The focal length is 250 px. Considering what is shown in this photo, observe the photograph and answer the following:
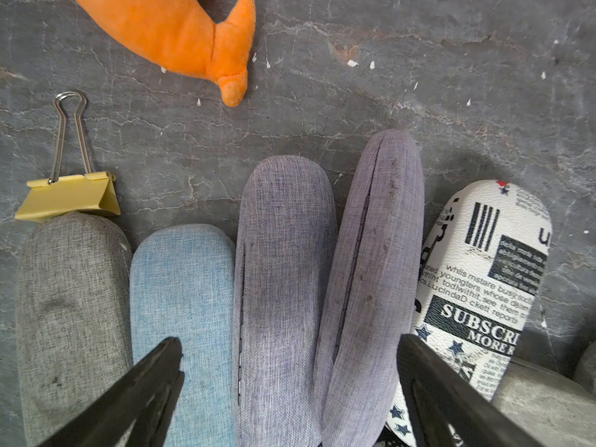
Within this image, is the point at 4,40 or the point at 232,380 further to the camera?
the point at 4,40

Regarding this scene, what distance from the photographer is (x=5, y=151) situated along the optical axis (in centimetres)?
16.5

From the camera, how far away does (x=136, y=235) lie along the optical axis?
0.17 metres

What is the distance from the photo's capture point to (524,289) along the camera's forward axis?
0.15m

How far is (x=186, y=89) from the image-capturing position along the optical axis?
0.559ft

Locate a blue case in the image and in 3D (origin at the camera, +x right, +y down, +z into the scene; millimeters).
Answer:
(181, 290), at (-64, 34, 137)

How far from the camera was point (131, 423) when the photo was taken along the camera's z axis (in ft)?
0.21

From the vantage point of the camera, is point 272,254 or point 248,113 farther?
point 248,113

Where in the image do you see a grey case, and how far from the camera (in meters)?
[70, 309], 0.138 meters

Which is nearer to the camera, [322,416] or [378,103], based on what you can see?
[322,416]

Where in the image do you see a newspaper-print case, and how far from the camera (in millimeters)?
(484,270), 146 millimeters

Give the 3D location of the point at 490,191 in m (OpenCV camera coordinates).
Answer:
(0.112, -0.018, 0.148)

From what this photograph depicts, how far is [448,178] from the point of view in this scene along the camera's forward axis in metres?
0.18

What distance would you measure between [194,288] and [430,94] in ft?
0.65

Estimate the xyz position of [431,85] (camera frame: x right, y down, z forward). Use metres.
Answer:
(0.096, -0.093, 0.179)

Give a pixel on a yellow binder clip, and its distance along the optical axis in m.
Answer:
[70,193], 0.154 m

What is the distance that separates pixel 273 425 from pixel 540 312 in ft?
0.65

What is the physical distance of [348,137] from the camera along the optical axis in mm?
177

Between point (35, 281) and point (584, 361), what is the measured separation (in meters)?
0.34

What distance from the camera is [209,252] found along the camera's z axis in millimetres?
141

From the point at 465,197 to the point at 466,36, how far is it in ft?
0.39
